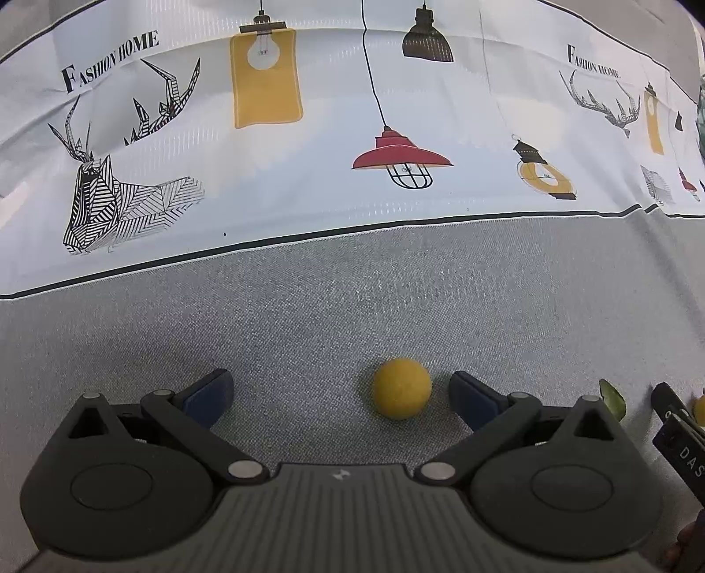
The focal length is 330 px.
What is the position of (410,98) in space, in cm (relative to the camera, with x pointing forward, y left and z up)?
(26.6, -6.2, 18.5)

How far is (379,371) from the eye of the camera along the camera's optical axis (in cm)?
14.0

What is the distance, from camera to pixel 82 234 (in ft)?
0.620

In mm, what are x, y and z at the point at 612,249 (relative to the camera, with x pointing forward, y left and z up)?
(205, -224, 38)

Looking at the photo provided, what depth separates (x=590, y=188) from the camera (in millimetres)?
244

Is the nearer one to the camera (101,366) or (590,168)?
(101,366)

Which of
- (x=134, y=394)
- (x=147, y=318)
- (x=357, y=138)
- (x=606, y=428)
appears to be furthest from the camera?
(x=357, y=138)

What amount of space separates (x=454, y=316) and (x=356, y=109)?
202mm

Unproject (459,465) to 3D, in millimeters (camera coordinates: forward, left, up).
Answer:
(61, -25, -37)

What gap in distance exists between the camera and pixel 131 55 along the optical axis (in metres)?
0.183

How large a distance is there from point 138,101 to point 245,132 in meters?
0.111

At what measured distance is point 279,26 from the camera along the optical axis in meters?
0.217

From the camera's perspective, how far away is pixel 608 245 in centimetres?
20.6

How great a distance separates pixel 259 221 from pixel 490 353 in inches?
6.19

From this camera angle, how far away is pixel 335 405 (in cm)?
14.4

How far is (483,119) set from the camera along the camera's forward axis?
27.1 centimetres

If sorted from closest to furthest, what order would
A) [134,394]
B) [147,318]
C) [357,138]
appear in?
[134,394], [147,318], [357,138]

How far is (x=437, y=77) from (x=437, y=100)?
3.2 cm

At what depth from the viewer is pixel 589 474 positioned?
0.047m

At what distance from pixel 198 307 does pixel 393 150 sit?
186 millimetres

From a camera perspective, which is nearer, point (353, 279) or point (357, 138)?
point (353, 279)

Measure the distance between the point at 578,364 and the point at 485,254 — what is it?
0.091m
